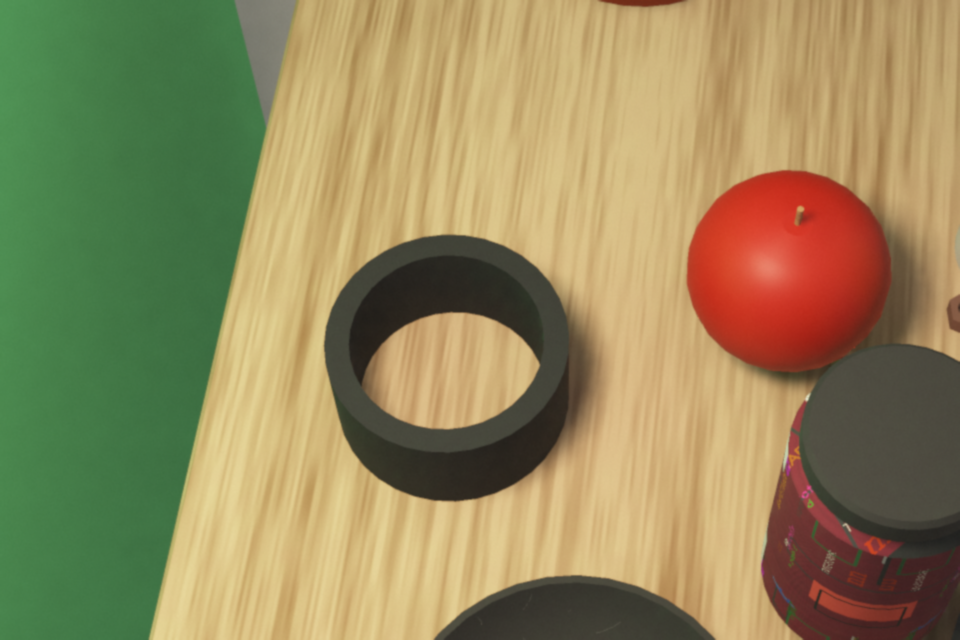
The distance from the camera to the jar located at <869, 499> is 61.4 centimetres.
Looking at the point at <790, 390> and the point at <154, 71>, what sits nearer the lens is the point at <790, 390>.
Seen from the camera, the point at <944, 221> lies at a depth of 81.1 centimetres.
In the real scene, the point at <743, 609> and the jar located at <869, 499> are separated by 13.4 centimetres, point to point.
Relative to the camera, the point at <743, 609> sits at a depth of 73.4 centimetres.
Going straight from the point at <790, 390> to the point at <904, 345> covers 13.9 centimetres.
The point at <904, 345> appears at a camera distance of 64.0 centimetres.
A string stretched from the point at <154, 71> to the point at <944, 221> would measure 56.6 centimetres.
